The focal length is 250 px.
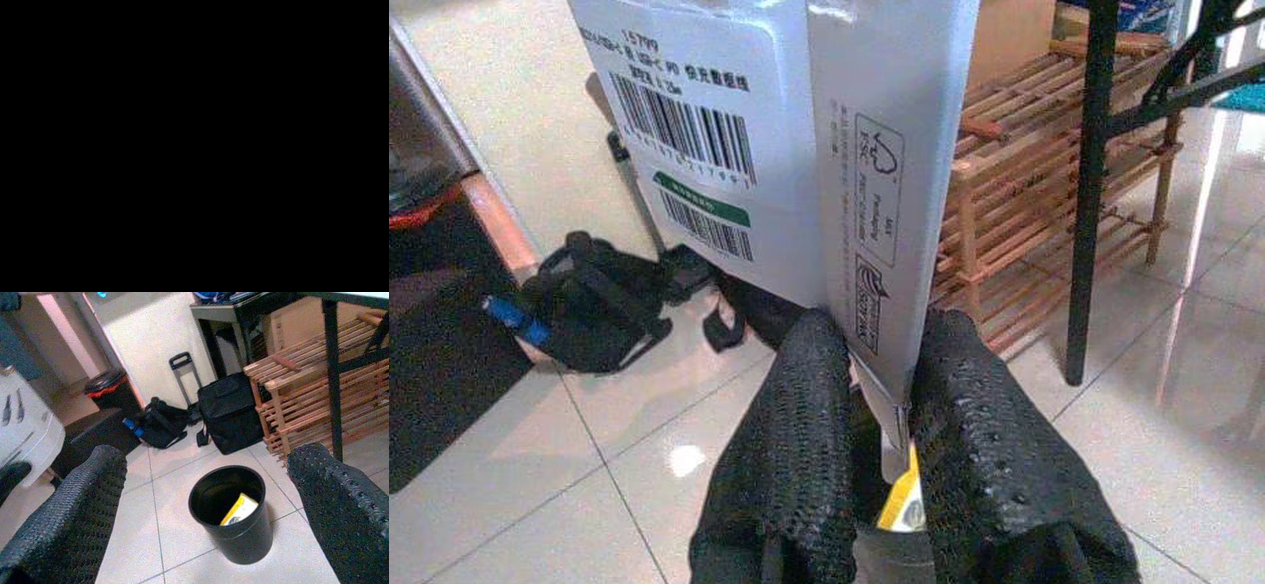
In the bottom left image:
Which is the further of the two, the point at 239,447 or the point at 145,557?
the point at 239,447

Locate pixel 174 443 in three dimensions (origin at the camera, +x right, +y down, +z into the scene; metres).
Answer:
(-0.120, 0.055, 1.532)

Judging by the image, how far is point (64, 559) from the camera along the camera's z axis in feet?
0.191

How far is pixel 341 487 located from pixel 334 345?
2.296 ft

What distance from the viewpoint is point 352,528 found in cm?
6.5

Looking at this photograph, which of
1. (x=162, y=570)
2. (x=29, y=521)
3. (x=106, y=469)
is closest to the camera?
(x=29, y=521)

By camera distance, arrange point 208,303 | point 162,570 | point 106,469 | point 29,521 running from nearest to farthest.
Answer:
point 29,521, point 106,469, point 162,570, point 208,303

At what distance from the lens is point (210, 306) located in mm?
1099

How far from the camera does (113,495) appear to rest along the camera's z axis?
0.282ft

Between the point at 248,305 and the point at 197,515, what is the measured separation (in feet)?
2.433

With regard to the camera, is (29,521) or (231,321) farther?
(231,321)

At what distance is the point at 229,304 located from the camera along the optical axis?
3.051 feet

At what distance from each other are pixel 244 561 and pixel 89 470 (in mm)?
848

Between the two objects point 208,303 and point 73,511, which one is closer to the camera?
point 73,511

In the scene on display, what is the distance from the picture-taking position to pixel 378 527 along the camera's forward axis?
57mm

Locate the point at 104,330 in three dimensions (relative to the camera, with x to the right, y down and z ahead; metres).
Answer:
(-0.529, -0.612, 1.454)

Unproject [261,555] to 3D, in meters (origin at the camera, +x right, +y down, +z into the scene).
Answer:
(0.215, 0.385, 0.792)

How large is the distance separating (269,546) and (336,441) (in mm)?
405

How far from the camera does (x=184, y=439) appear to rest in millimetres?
1534

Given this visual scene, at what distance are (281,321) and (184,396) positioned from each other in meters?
0.833

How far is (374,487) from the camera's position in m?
0.065

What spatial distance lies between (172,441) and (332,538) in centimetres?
147.4

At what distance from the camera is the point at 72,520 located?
0.060 meters
